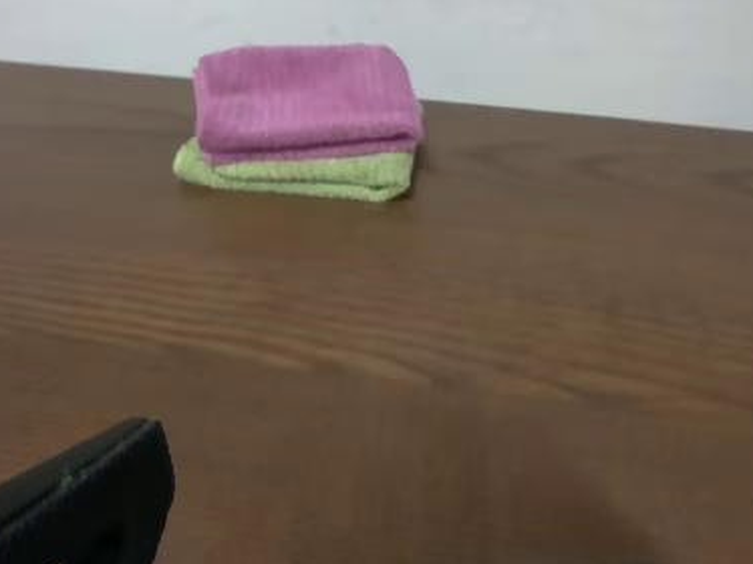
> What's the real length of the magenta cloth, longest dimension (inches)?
6.0in
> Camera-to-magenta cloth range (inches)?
18.3in
